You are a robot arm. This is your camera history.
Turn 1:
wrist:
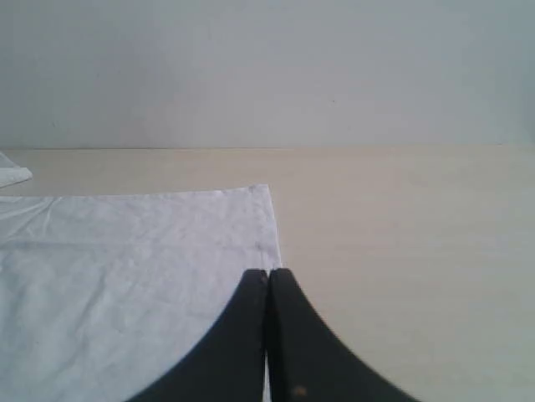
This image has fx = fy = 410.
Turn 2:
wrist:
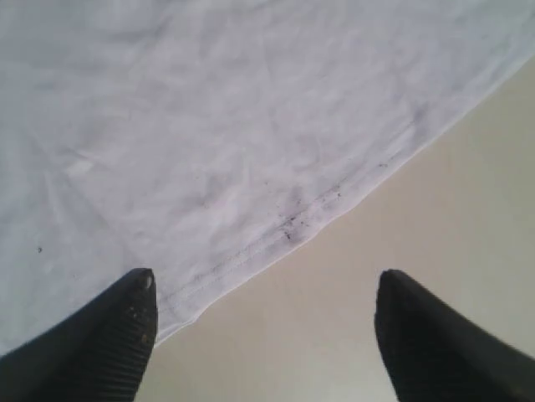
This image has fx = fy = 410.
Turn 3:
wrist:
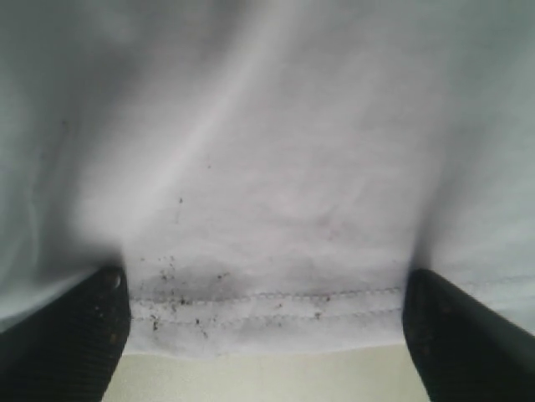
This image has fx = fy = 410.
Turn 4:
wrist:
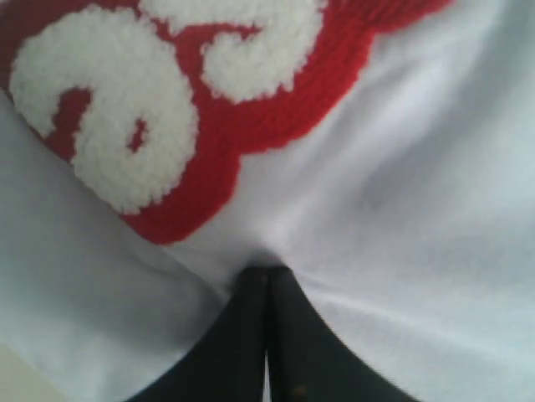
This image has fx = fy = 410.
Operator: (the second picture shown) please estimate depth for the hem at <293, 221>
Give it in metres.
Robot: about 0.293 m
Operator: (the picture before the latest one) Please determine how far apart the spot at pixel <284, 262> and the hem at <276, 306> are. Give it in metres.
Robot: about 0.013 m
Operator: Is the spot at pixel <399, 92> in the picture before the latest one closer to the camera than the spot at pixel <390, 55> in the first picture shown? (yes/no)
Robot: yes
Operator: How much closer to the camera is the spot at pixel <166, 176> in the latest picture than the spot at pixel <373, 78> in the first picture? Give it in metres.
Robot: 0.501 m
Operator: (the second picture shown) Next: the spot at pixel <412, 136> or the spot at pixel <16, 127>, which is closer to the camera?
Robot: the spot at pixel <16, 127>
